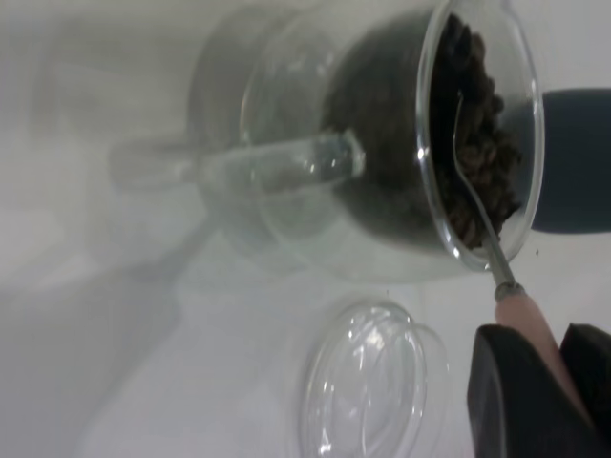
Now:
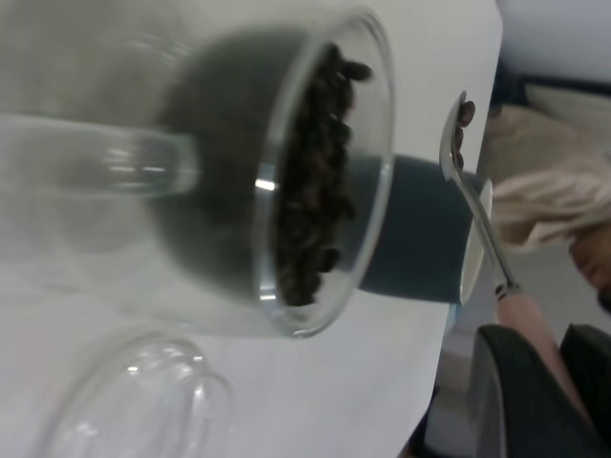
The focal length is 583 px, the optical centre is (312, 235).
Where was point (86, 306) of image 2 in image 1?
[304, 288]
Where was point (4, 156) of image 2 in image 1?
[222, 183]
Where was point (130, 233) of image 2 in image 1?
[323, 222]
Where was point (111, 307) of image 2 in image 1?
[323, 286]
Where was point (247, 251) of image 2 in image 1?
[421, 209]
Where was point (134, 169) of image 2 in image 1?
[316, 167]
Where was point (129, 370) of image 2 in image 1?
[348, 336]
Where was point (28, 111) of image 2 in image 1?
[230, 144]
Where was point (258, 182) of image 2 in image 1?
[416, 151]
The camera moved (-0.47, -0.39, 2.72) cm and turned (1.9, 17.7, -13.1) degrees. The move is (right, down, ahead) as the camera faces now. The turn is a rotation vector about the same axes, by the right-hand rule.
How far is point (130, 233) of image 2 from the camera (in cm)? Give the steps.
In image 1: (323, 222)
Lens distortion: small
Corrected for the turn = (323, 222) rotated by (-1.9, -17.7, 13.1) degrees = (140, 223)
Shift in x = 140 - 130 = 10 px
Pixels from centre = 140 - 312 = -172 px
Depth = (focal length * move right - pixels from centre * move ahead) / shift = (583 * (-0.47) - (-172) * 2.72) / 10 = (-274.01 - (-467.84)) / 10 = 193.83 / 10 = 19.4 cm
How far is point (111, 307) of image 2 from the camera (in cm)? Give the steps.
In image 1: (323, 286)
Lens distortion: small
Corrected for the turn = (323, 286) rotated by (-1.9, -17.7, 13.1) degrees = (124, 288)
Shift in y = 288 - 307 = -19 px
Pixels from centre = 288 - 235 = 53 px
Depth = (focal length * move down - pixels from centre * move ahead) / shift = (583 * (-0.39) - 53 * 2.72) / (-19) = (-227.37 - 144.16) / (-19) = -371.53 / (-19) = 19.6 cm
